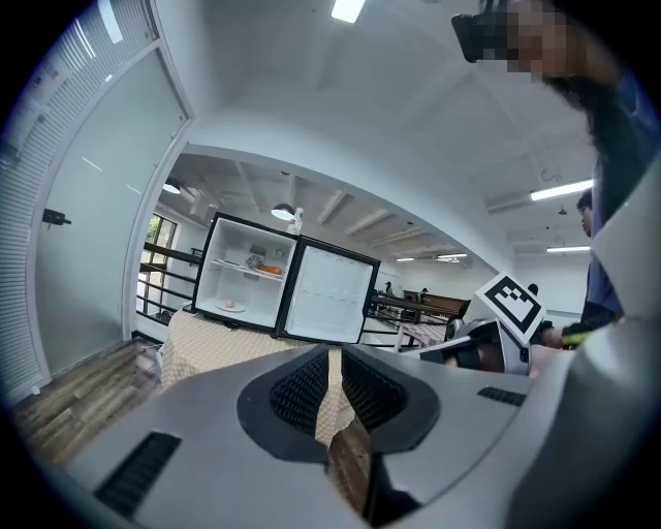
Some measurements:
If I'm looking through this camera, how far away is the fridge at (285, 293)?
A. 37 cm B. 21 cm C. 65 cm D. 115 cm
C.
How far does the camera sit from point (333, 410)?
A. 34 cm B. 9 cm C. 17 cm
A.
Compared with point (261, 348), is point (286, 187) farther from the camera?
A. Yes B. No
A.
